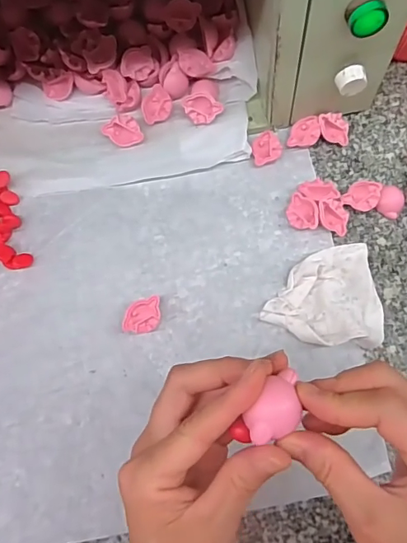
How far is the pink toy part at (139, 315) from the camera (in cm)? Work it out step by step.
Opposite edges: (123, 316), (161, 316)
True span ≈ 3.3 cm
Span in the image = 161 − 123 = 38 px
Focal length ≈ 470 px
Distance from the camera = focal length × true span ÷ span in the image = 470 × 3.3 ÷ 38 = 40.8 cm
